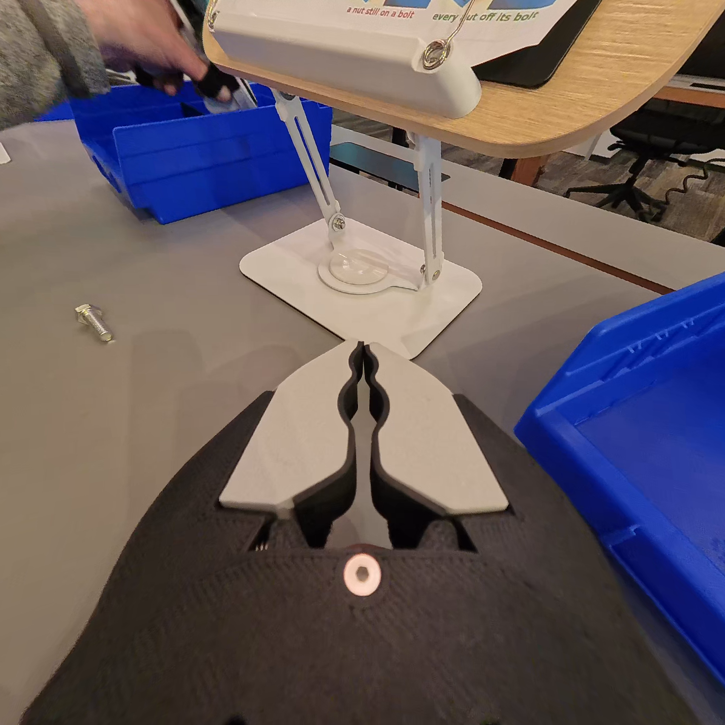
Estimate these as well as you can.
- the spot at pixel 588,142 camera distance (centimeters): 294.4
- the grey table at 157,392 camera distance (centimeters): 22.5
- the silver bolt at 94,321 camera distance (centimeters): 25.4
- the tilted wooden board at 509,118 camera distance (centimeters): 12.9
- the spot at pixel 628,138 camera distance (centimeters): 162.2
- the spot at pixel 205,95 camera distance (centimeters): 40.0
